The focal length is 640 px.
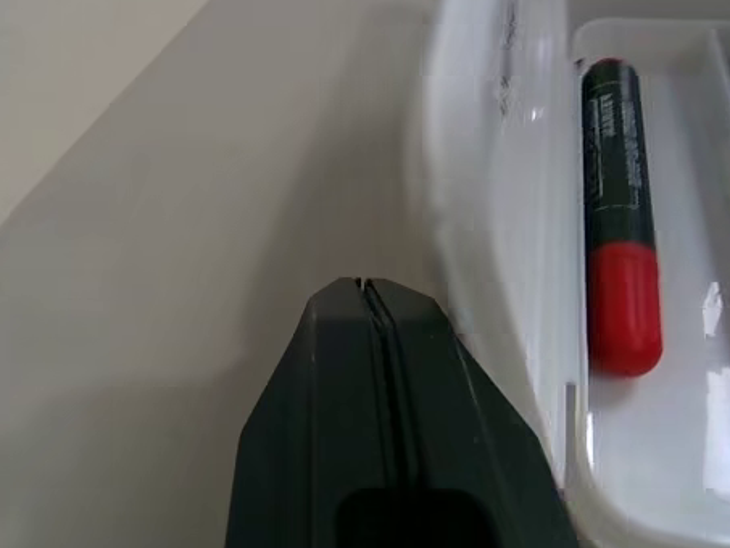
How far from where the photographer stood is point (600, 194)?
169mm

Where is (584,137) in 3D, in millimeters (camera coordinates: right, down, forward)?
(63, -40, 188)

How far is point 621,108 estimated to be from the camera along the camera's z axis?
190 millimetres

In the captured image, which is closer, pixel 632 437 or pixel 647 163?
pixel 632 437

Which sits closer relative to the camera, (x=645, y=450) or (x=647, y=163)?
(x=645, y=450)

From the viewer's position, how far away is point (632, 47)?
8.80 inches

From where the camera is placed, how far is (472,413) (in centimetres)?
6.5

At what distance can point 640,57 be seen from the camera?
0.737 ft

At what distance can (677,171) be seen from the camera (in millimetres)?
193

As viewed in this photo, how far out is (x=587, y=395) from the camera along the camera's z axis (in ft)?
0.466

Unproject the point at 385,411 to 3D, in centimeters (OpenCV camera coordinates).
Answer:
(0.2, 1.3, 6.3)

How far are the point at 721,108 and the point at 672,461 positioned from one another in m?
0.118

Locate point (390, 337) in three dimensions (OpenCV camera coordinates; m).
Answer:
(0.003, 0.007, 0.071)

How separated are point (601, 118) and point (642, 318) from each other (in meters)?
0.069

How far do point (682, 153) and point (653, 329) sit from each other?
79 mm

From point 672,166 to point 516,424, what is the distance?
0.157 meters

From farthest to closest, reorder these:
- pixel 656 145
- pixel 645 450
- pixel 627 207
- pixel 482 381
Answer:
pixel 656 145 → pixel 627 207 → pixel 645 450 → pixel 482 381

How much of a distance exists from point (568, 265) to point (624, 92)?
71 mm

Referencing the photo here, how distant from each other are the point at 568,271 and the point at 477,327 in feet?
0.283

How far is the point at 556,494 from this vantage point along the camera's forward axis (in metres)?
0.062

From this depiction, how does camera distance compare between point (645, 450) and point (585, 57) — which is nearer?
point (645, 450)

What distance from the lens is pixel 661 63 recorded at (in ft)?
0.733

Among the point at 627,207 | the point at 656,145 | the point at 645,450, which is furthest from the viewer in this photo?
the point at 656,145
